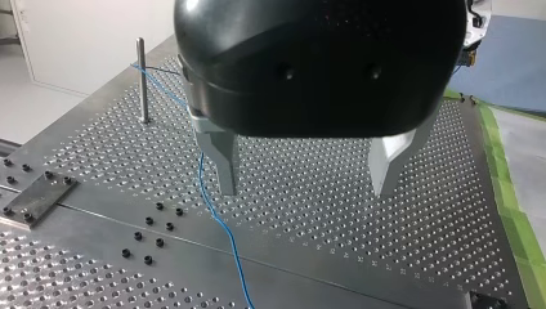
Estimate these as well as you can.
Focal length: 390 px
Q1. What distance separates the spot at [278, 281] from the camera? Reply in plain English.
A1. From the viewpoint of this photo, the spot at [278, 281] is 50.2 centimetres away.

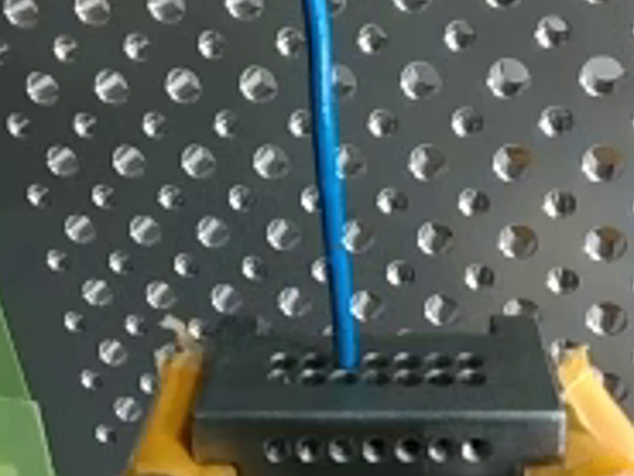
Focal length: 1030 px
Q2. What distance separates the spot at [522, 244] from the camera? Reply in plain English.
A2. From the viewpoint of this photo, the spot at [522, 244] is 24.6 centimetres away.

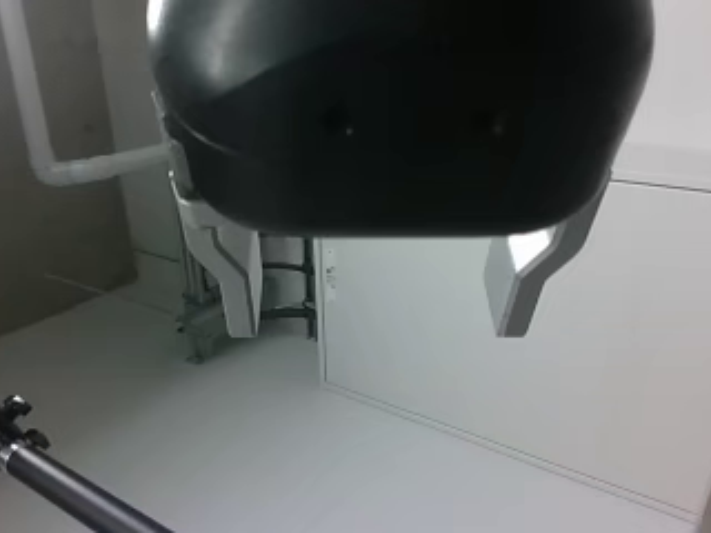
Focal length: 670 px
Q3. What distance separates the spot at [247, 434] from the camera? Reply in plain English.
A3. From the viewpoint of this photo, the spot at [247, 434] is 167.8 centimetres away.

